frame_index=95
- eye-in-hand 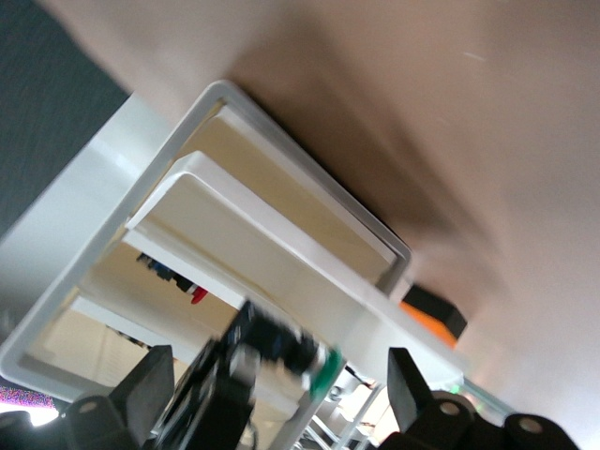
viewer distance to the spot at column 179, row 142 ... 11.7 inches
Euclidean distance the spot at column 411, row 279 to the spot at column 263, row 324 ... 12.6 inches
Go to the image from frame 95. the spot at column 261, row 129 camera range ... 12.9 inches
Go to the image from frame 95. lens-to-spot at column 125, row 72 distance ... 22.4 inches
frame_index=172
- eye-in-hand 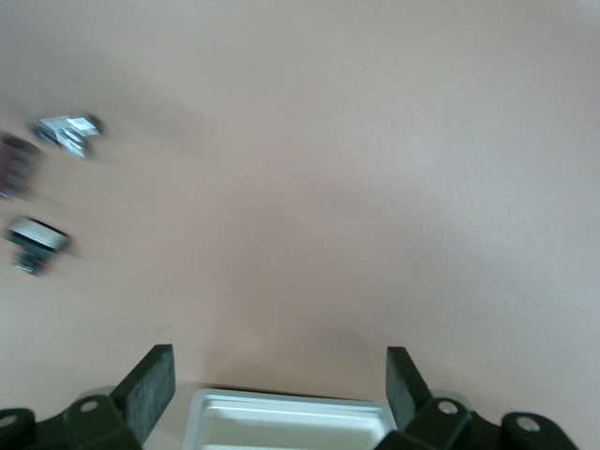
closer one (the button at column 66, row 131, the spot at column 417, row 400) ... the spot at column 417, row 400
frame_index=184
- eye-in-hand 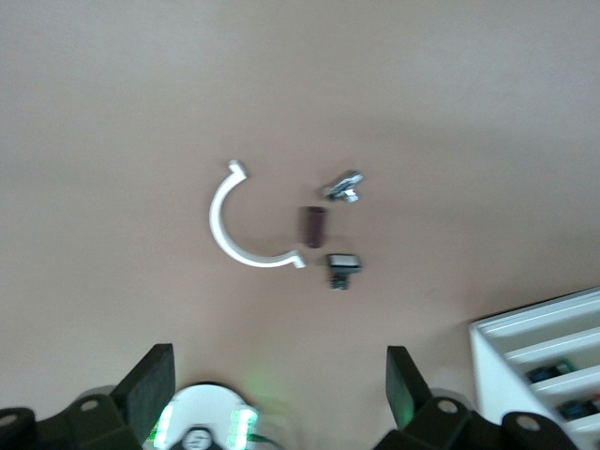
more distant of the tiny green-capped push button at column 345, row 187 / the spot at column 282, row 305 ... the spot at column 282, row 305
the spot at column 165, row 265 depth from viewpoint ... 23.6 inches
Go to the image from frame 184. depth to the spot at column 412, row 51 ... 19.5 inches
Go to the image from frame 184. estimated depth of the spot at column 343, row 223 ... 23.2 inches
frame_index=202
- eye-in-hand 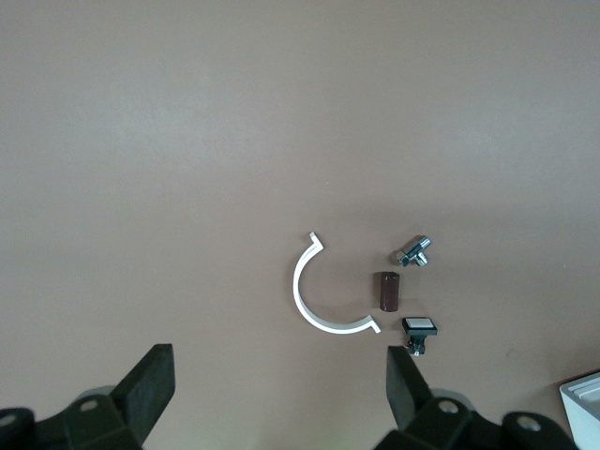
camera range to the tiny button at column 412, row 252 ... 23.0 inches
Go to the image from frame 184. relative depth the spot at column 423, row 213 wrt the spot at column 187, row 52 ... 4.5 inches
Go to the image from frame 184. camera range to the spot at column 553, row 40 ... 19.8 inches
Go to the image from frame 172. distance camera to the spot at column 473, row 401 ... 22.6 inches
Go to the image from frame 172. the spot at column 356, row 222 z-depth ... 17.4 inches
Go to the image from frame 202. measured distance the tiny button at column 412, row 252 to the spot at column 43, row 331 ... 25.1 inches
